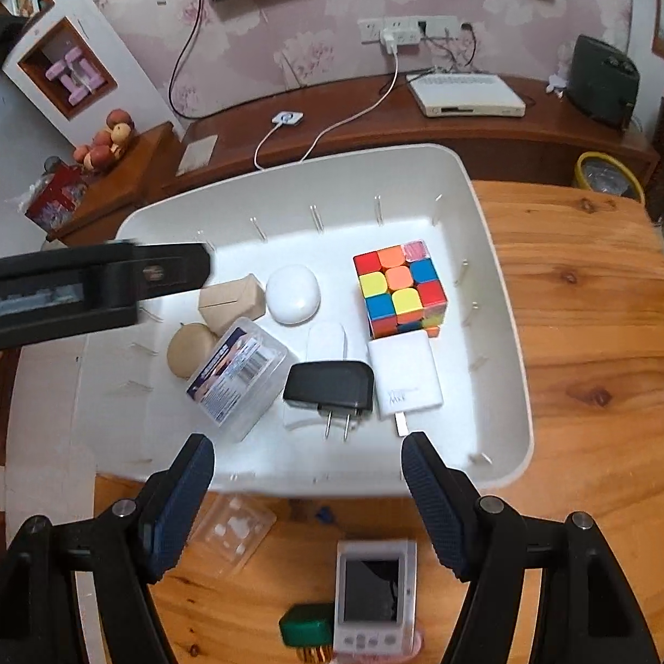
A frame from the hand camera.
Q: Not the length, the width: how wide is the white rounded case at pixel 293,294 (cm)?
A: 4.6
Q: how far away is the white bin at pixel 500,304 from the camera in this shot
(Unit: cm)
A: 16.9
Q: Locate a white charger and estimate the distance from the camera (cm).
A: 405,375, 21.9 cm
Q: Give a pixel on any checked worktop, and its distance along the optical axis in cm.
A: no checked worktop in this image
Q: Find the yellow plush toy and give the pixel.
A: no yellow plush toy in this image
